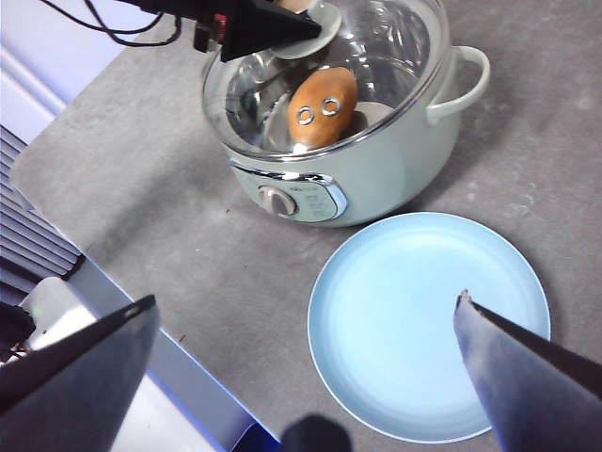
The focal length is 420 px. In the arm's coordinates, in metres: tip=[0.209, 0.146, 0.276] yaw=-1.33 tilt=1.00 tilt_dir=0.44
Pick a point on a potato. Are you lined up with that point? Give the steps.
Potato: at (322, 104)
Where the gripper would land, going straight down: (397, 433)
Error right in the image ≈ -0.032 m
Error up in the image ≈ 0.280 m
Image right, in the arm's axes = (cos(yaw), sin(yaw)) = (cos(-1.33), sin(-1.33)) = (0.238, -0.971)
Image up, in the arm's axes = (-sin(yaw), cos(yaw)) = (0.971, 0.238)
Move = error right × image right + error up × image up = -0.032 × (0.238, -0.971) + 0.280 × (0.971, 0.238) = (0.264, 0.098) m
New position = tip + move = (0.209, 0.146) + (0.264, 0.098) = (0.473, 0.244) m
Distance to move = √(0.264² + 0.098²) = 0.282 m
Lined up (within 0.02 m)? 0.282 ≥ 0.02, so no
